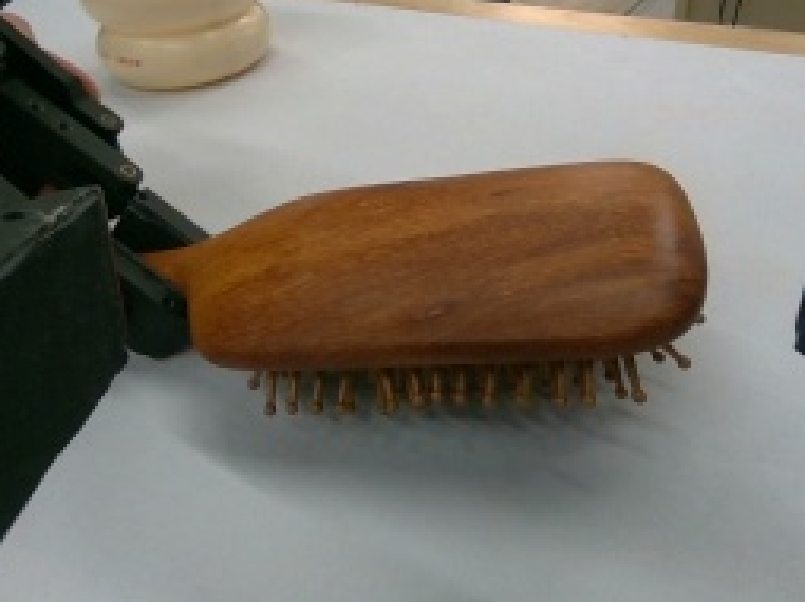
Operator: Camera distance of the hairbrush at x=483, y=289? Give it in millimeters.
Robot: I'd say 153 mm.
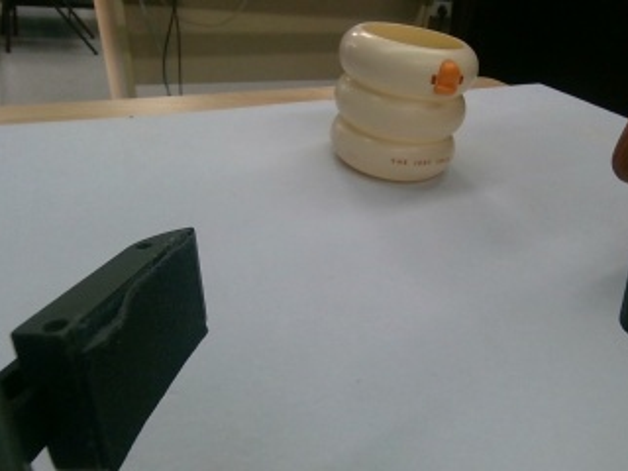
Operator: Camera distance of the cup at x=409, y=63? Give it in millimeters.
Robot: I'd say 279 mm.
